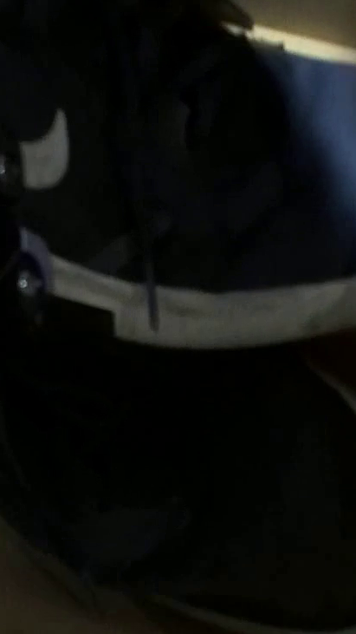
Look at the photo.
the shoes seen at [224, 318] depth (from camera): 198mm
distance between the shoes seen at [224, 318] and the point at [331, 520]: 71mm
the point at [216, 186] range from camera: 208mm
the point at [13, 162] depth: 110mm
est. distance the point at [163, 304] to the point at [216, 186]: 42mm
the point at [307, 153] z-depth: 211mm
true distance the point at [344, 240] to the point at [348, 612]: 113mm
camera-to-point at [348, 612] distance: 187mm
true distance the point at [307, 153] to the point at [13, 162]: 125mm
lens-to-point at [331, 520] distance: 192mm
